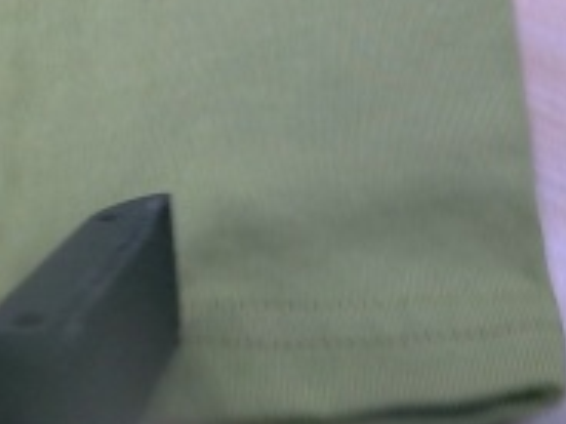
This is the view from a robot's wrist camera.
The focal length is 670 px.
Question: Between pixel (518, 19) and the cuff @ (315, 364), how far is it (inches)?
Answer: 3.2 inches

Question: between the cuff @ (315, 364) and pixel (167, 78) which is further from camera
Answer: pixel (167, 78)

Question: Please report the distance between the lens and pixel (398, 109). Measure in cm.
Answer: 12.7 centimetres

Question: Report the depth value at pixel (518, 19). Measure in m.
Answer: 0.131 metres

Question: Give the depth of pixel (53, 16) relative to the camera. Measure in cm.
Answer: 14.9 centimetres

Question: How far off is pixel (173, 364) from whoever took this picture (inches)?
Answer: 4.2 inches

